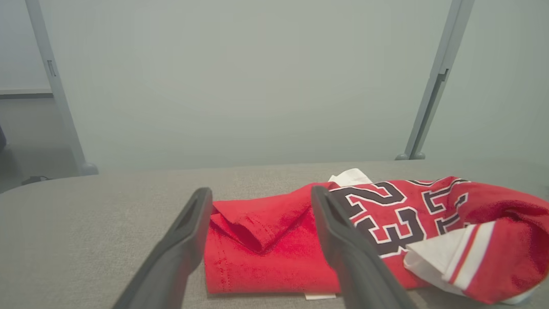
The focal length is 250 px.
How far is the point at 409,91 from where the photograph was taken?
72.3 centimetres

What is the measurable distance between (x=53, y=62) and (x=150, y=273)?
2.239ft

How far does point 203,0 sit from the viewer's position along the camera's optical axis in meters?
0.523

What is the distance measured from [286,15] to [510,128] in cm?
83.4

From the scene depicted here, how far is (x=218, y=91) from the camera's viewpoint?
61.8cm

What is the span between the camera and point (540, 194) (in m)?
0.399

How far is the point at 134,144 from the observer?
2.105 feet

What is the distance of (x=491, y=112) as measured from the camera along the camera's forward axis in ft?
2.623

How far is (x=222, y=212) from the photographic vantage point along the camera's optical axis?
258mm

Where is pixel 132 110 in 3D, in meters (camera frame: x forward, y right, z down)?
(0.599, -0.344, -0.105)

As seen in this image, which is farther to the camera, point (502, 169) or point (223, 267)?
point (502, 169)

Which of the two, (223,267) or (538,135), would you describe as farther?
(538,135)

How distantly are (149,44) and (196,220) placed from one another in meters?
0.584

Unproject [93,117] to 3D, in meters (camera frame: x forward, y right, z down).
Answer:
(0.591, -0.438, -0.091)

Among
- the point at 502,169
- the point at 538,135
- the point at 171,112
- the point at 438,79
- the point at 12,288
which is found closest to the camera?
the point at 12,288

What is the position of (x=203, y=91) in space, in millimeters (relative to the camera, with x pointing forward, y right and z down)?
(610, -173, -151)

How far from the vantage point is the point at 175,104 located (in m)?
0.611

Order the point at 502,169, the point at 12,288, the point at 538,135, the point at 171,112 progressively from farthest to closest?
1. the point at 538,135
2. the point at 171,112
3. the point at 502,169
4. the point at 12,288

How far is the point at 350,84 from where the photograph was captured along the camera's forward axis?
0.678m

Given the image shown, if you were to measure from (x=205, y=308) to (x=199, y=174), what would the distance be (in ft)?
0.741

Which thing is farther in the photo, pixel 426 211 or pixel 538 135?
pixel 538 135

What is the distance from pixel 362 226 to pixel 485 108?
812 mm

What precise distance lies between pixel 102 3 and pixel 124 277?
1.777 feet
